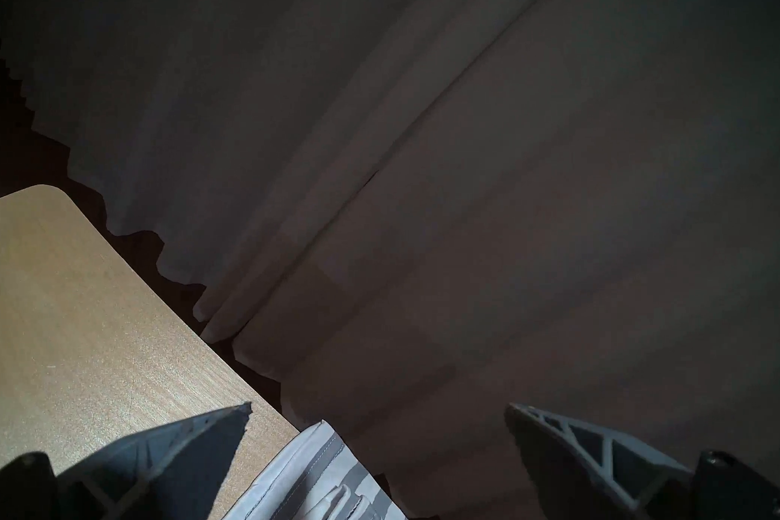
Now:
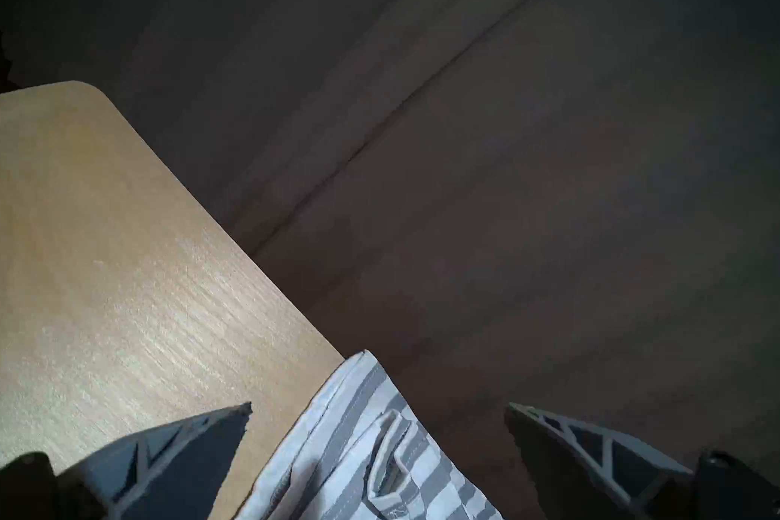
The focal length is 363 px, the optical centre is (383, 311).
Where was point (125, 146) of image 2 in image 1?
[83, 245]
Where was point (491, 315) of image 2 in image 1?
[506, 346]
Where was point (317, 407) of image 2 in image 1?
[259, 488]
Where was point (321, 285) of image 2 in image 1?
[335, 319]
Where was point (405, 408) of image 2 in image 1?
[365, 478]
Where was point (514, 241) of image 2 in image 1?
[523, 270]
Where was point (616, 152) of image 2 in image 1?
[624, 172]
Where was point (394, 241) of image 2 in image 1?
[402, 275]
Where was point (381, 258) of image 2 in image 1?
[391, 292]
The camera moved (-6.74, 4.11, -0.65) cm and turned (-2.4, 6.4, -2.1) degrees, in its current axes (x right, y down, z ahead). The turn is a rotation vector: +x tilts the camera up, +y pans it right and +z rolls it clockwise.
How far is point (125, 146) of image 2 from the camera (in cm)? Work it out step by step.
Match in image 1: (83, 245)
Lens distortion: too large to triangulate
Estimated depth ~ 20.5 cm
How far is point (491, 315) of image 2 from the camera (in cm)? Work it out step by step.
Match in image 1: (506, 346)
Lens distortion: small
Without the rotation = (506, 346) rotated by (2.4, -6.4, 2.1) degrees = (461, 333)
Disparity in x = 461 - 491 = -30 px
Pixels from centre = 461 - 383 = 78 px
Depth = (focal length * move right - pixels from centre * move ahead) / disparity = (363 * (-6.74) - 78 * (-0.65)) / (-30) = (-2446.62 - (-50.7)) / (-30) = -2395.92 / (-30) = 79.9 cm
